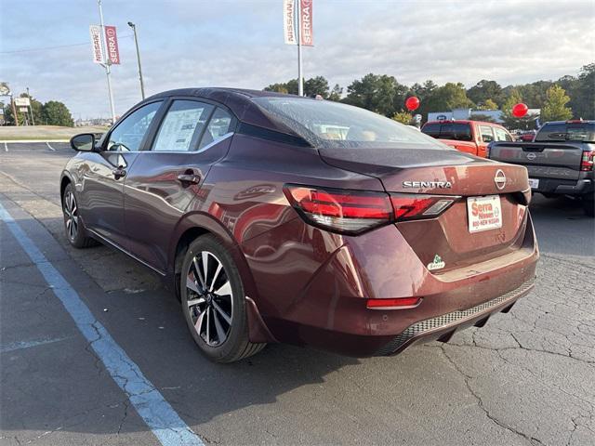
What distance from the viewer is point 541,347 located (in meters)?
3.00

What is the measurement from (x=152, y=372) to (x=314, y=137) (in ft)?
5.59

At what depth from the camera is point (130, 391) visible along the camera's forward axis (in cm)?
243

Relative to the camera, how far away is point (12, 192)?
963cm

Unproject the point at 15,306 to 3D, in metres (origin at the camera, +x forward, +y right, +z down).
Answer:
(3.55, -2.31, 0.68)

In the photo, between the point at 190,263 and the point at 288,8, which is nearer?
the point at 190,263

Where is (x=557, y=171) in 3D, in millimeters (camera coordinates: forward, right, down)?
(7070, 4240, -842)

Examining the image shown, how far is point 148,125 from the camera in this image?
361 cm

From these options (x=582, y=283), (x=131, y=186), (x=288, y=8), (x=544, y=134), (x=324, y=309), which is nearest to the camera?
(x=324, y=309)

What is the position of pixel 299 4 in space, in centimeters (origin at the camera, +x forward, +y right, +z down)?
(1953, 10, -987)

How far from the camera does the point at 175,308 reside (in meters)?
3.54

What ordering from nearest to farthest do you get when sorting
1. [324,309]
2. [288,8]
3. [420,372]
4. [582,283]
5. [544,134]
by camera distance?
[324,309], [420,372], [582,283], [544,134], [288,8]

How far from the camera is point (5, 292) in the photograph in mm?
3844

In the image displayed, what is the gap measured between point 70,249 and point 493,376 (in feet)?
15.3

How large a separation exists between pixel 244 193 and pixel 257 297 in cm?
56

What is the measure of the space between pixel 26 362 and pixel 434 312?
97.4 inches

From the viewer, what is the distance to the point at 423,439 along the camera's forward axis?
209cm

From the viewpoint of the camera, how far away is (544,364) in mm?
2781

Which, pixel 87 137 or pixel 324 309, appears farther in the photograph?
pixel 87 137

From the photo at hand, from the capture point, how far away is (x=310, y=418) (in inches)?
87.7

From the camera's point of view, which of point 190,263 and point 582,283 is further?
point 582,283

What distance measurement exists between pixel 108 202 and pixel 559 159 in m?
6.78

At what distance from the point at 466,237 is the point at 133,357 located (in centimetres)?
216
